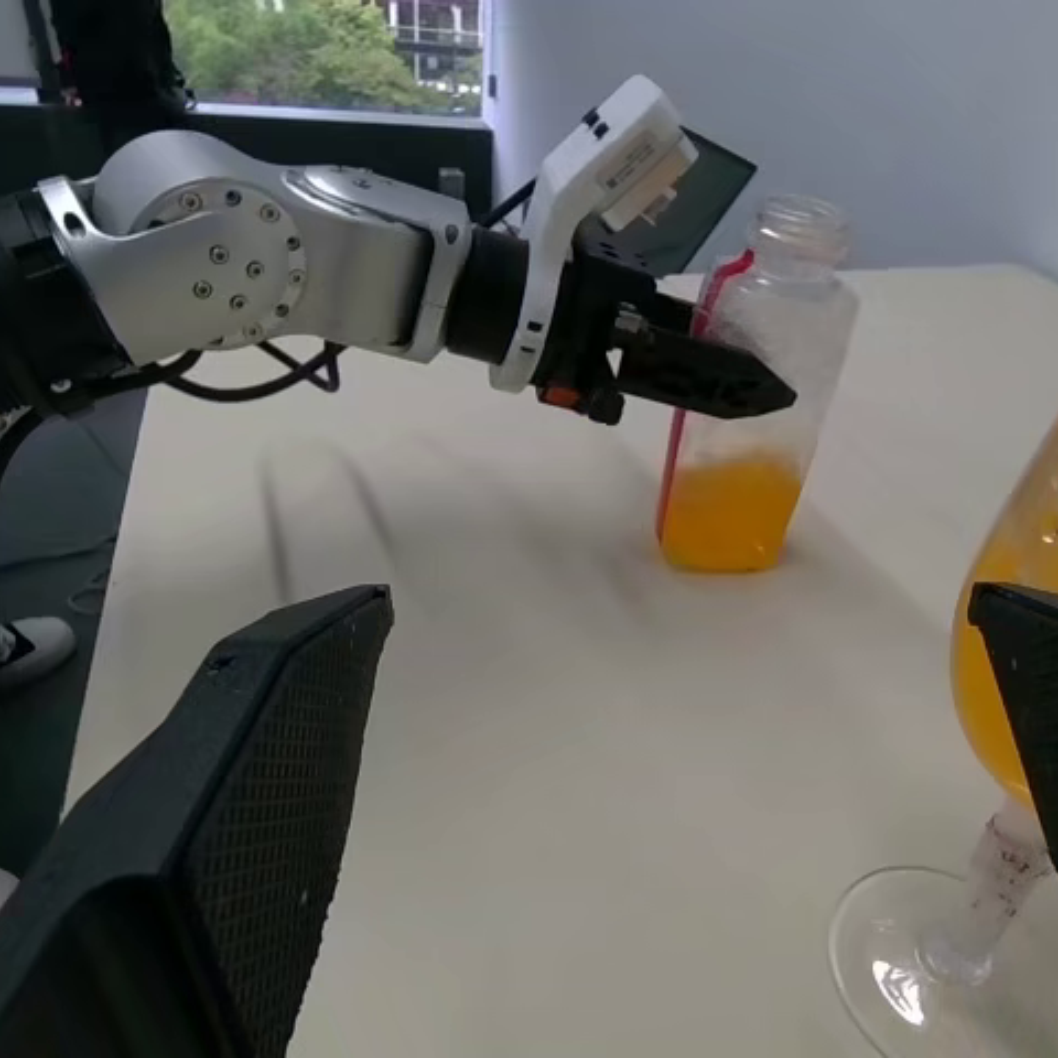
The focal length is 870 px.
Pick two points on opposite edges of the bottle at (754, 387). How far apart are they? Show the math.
Actual size ~ 16.1 cm
Opposite edges: (702, 569), (809, 199)
Size in pixels = sqrt((809 - 702)**2 + (569 - 199)**2) = 385 px
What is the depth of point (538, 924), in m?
0.24
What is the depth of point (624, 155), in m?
0.29
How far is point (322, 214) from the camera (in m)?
0.29
